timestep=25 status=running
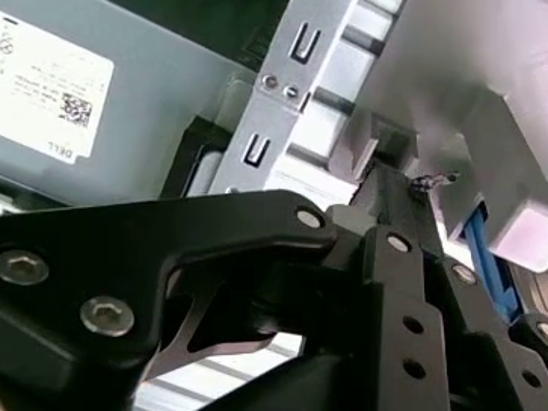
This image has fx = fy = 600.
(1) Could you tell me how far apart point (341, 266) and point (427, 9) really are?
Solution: Approx. 25.3 centimetres.
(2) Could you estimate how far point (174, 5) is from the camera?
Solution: Approx. 21.7 centimetres.
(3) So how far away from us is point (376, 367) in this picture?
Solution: Approx. 7.8 centimetres.
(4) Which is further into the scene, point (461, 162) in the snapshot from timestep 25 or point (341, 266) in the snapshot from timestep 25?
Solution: Point (461, 162) in the snapshot from timestep 25.
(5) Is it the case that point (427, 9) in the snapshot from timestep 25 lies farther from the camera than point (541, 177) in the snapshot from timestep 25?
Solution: Yes.
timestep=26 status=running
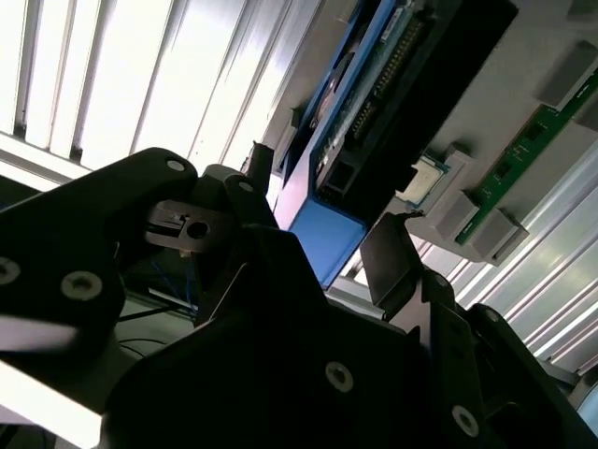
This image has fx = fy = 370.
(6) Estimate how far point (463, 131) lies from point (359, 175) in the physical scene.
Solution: Approx. 17.4 centimetres.
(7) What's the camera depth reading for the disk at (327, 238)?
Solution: Approx. 11.8 centimetres.
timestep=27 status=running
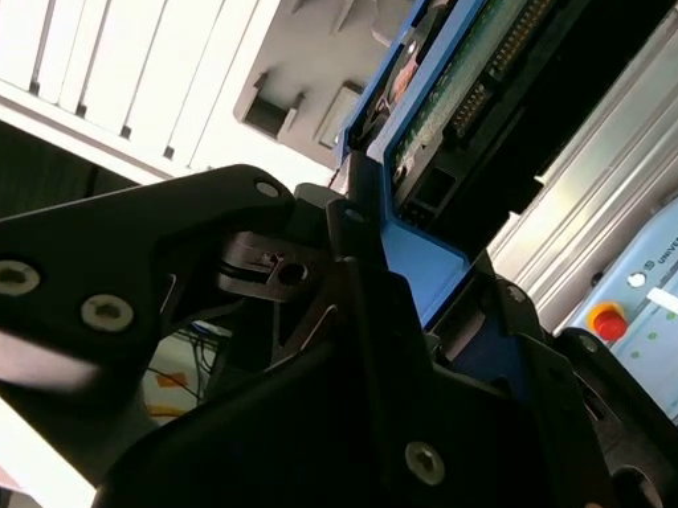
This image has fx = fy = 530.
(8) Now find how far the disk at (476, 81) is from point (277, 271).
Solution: Approx. 6.2 centimetres.
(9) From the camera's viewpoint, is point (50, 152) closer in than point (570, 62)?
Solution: No.
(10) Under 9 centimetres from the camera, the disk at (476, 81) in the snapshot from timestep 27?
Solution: No.
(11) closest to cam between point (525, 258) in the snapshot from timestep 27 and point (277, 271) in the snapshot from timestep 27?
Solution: Point (277, 271) in the snapshot from timestep 27.
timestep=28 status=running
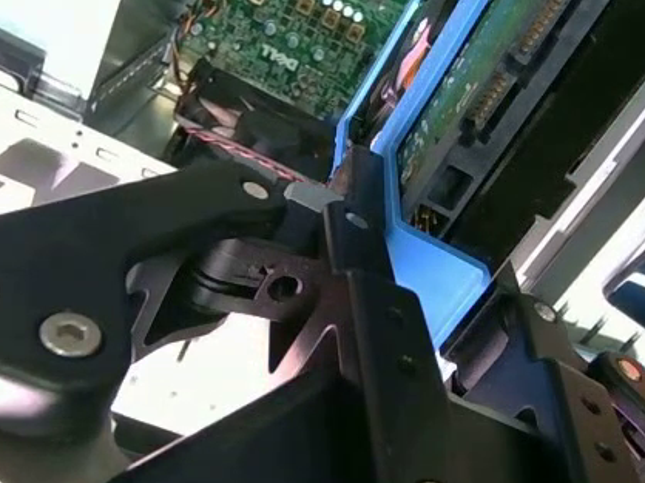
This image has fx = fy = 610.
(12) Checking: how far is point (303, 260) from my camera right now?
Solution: Approx. 10.9 centimetres.
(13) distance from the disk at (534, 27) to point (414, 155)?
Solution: Approx. 4.1 centimetres.
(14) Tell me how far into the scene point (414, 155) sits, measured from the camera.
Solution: Approx. 14.3 centimetres.
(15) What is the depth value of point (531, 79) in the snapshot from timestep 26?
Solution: Approx. 23.1 centimetres.
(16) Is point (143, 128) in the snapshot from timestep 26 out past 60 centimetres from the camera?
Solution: No.
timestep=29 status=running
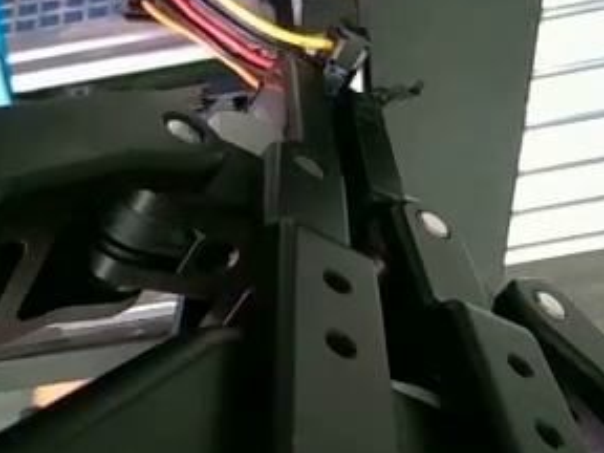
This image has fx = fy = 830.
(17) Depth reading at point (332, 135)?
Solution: Approx. 13.4 centimetres.
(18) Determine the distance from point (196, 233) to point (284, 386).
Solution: Approx. 4.1 centimetres.
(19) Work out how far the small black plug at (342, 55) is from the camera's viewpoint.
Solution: Approx. 15.4 centimetres.
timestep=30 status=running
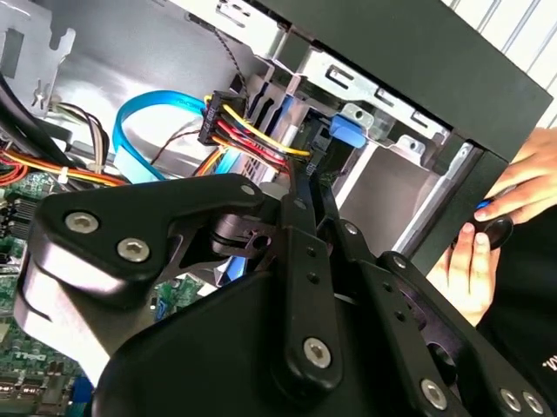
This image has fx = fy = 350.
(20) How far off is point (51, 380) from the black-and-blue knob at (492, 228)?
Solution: Approx. 49.2 centimetres.
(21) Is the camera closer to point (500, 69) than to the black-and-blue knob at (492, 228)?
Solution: Yes.
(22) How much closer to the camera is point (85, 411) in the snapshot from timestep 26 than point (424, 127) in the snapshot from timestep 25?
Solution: 29.9 centimetres.
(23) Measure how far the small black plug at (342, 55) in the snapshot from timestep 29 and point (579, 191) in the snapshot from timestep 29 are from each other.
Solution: Approx. 39.2 centimetres.
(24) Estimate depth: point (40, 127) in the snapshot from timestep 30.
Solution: Approx. 17.9 centimetres.
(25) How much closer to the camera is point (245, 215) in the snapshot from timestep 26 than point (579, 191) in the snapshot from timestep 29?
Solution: 41.4 centimetres.
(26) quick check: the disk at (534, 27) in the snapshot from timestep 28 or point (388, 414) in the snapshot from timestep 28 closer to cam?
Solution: Point (388, 414) in the snapshot from timestep 28.
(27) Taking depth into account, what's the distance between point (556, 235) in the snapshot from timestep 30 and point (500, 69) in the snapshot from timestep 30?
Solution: Approx. 57.7 centimetres.
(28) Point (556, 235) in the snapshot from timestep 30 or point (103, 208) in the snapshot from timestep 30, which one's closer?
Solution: Point (103, 208) in the snapshot from timestep 30.
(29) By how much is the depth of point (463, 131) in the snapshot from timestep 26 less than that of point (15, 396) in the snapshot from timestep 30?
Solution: 9.0 centimetres.
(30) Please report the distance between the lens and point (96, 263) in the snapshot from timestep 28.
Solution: Approx. 8.1 centimetres.
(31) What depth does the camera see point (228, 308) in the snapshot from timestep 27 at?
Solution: Approx. 10.8 centimetres.
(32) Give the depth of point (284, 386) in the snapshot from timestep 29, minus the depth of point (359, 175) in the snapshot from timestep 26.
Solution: -3.4 centimetres.
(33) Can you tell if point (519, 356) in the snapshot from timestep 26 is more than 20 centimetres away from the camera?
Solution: No.
